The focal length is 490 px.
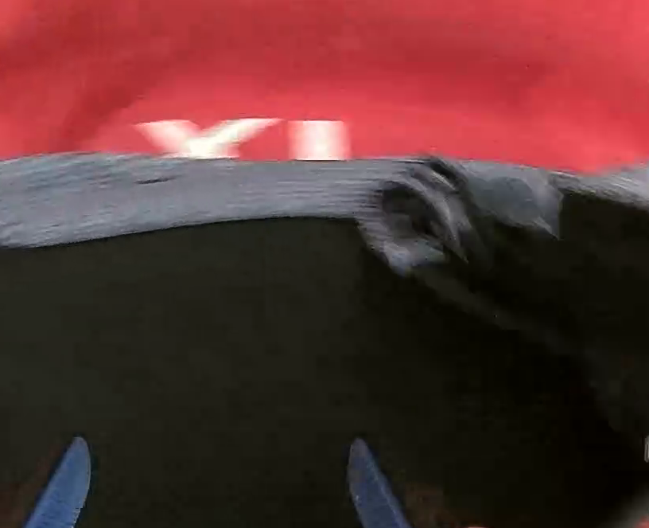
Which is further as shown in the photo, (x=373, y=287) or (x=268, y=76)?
(x=268, y=76)

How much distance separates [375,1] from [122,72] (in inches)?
5.50

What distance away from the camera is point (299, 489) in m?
0.135

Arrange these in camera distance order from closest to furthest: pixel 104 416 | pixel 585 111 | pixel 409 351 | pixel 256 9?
pixel 104 416, pixel 409 351, pixel 256 9, pixel 585 111

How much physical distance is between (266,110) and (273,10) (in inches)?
2.28

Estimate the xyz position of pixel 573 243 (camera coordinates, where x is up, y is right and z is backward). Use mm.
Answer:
(9, 94, -168)

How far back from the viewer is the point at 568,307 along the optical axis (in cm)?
16.4

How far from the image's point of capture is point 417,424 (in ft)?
0.480

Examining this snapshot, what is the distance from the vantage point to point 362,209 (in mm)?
181

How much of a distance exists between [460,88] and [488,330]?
165 millimetres

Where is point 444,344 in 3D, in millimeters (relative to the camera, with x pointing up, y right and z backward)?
(-26, 42, -163)

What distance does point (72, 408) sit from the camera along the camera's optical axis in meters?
0.130

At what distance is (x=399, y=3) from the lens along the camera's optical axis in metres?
0.242

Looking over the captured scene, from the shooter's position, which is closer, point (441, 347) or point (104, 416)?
point (104, 416)

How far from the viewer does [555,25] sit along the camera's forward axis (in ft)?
0.860

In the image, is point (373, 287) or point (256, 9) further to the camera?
point (256, 9)

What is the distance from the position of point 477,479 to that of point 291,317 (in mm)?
80

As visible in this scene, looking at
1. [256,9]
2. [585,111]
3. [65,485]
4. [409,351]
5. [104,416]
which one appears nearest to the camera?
[65,485]

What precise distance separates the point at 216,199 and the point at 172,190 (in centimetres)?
1.6

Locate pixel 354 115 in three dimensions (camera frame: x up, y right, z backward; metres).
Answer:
(0.074, 0.017, -0.242)

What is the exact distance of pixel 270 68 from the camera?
0.248 meters

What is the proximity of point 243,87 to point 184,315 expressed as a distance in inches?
5.40

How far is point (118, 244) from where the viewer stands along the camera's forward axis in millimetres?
158
